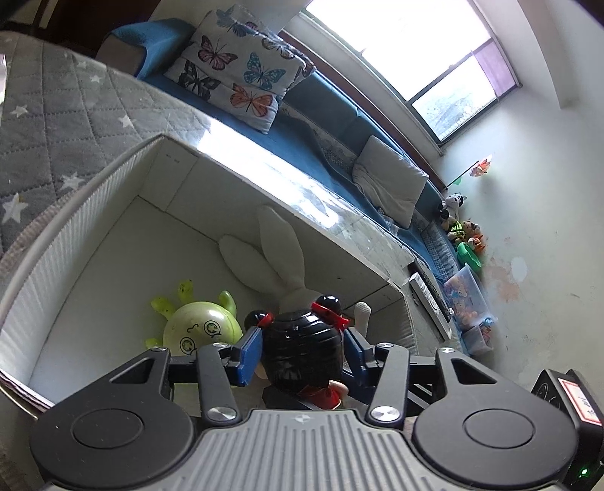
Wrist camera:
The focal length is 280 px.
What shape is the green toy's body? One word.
Round
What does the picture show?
A gripper reaches over an open white box holding a few toys, with a blue sofa and a window behind it.
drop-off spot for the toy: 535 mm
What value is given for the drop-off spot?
The drop-off spot is given as 535 mm.
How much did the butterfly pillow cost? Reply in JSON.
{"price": null, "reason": "can't tell from the photo"}
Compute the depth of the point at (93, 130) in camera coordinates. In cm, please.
Close to 19.4 centimetres.
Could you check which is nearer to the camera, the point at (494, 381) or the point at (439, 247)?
The point at (494, 381), it seems.
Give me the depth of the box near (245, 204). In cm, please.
The camera is 20.8 centimetres from the box near (245, 204).
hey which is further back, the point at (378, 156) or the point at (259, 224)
It would be the point at (378, 156).
